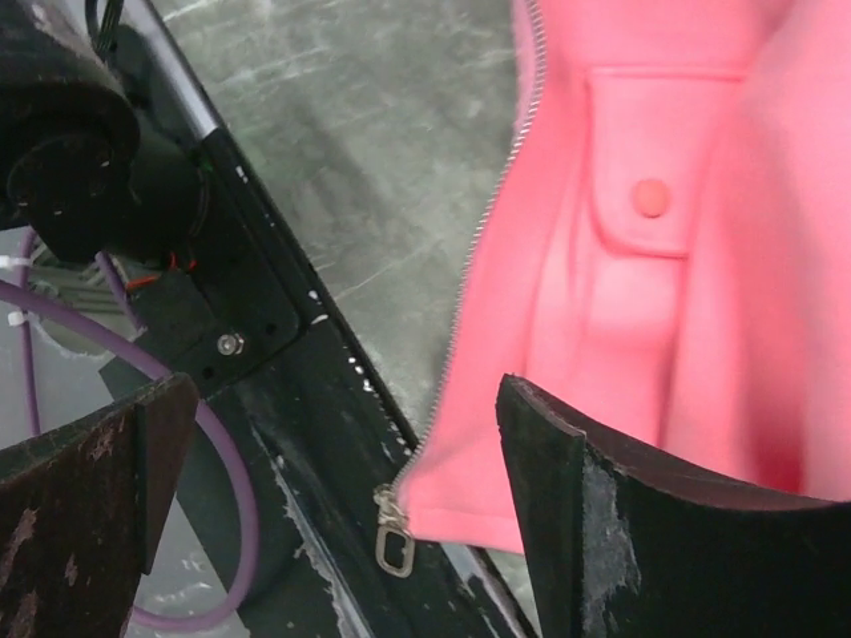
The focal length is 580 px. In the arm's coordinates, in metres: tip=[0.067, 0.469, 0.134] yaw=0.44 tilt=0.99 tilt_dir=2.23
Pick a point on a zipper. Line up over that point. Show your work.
Zipper: pixel (392, 517)
Where the gripper would land: (440, 377)
Offset right in the picture ≈ -0.020 m
Offset up in the picture ≈ -0.062 m
Picture right, in the arm's axes = (cos(yaw), sin(yaw)) = (cos(0.44), sin(0.44)) = (0.905, 0.426)
Picture up, in the arm's axes = (-sin(yaw), cos(yaw)) = (-0.426, 0.905)
Move = offset right * picture right + offset up * picture up = -0.020 * (0.905, 0.426) + (-0.062) * (-0.426, 0.905) = (0.008, -0.065) m
Target = tip + move = (0.067, 0.469) + (0.008, -0.065) = (0.075, 0.404) m
Distance to move = sqrt(0.008^2 + (-0.065)^2) = 0.065 m
Already lined up (within 0.02 m)? 0.065 >= 0.02, so no
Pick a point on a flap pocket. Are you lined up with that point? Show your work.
Flap pocket: pixel (660, 106)
Where the gripper would land: (440, 377)
Offset right in the picture ≈ 0.095 m
Offset up in the picture ≈ 0.113 m
Picture right, in the arm's axes = (cos(yaw), sin(yaw)) = (cos(0.44), sin(0.44)) = (0.905, 0.426)
Picture up, in the arm's axes = (-sin(yaw), cos(yaw)) = (-0.426, 0.905)
Move = offset right * picture right + offset up * picture up = 0.095 * (0.905, 0.426) + 0.113 * (-0.426, 0.905) = (0.038, 0.143) m
Target = tip + move = (0.067, 0.469) + (0.038, 0.143) = (0.105, 0.612) m
Distance to move = sqrt(0.038^2 + 0.143^2) = 0.148 m
Lined up (within 0.02 m)? 0.148 >= 0.02, so no
